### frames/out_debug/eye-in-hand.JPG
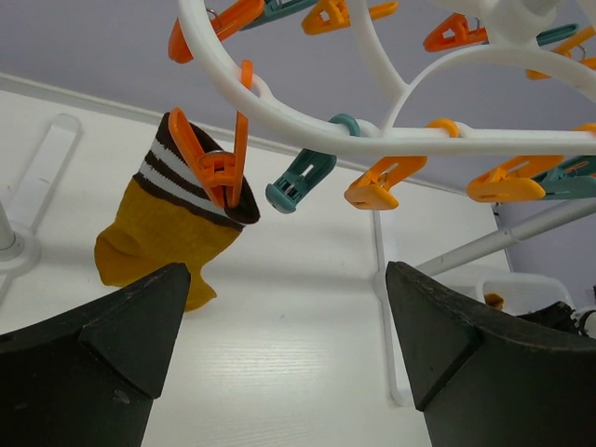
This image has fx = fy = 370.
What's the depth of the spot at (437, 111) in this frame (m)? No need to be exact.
0.59 meters

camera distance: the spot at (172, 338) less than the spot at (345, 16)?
Yes

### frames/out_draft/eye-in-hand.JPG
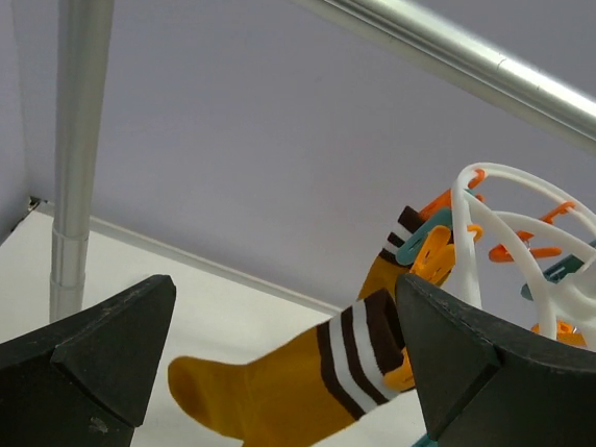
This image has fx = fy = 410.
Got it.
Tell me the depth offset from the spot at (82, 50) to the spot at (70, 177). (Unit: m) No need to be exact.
0.05 meters

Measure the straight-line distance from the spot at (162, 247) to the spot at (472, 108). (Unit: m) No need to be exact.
0.49 meters

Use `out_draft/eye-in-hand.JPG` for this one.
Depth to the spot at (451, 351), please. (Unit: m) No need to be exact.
0.10 meters

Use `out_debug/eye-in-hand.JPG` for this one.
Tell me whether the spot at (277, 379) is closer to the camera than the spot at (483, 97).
Yes

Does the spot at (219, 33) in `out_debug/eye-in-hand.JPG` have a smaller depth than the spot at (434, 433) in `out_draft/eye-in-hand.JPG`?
No

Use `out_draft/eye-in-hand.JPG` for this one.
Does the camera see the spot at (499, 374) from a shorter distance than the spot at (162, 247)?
Yes

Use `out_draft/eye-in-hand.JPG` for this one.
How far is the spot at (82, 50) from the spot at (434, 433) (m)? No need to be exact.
0.20 meters

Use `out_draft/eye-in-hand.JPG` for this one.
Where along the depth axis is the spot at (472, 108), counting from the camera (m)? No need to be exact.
0.46 meters

